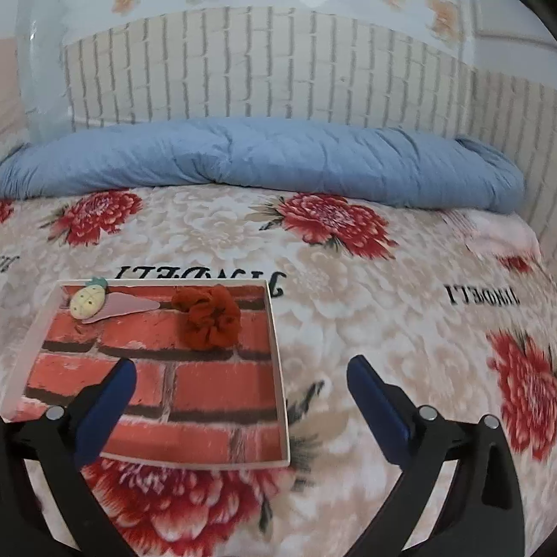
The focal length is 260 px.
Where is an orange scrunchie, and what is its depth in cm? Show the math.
Location: (212, 325)
Edges: (186, 319), (240, 315)
Size in pixels = √((240 - 186)² + (319 - 315)²) = 54 px
Real size ≈ 6.5 cm
Depth = focal length · real size / size in pixels = 260 · 6.5 / 54 = 31.3 cm
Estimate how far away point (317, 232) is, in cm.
50.6
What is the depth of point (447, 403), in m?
0.234
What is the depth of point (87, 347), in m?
0.304
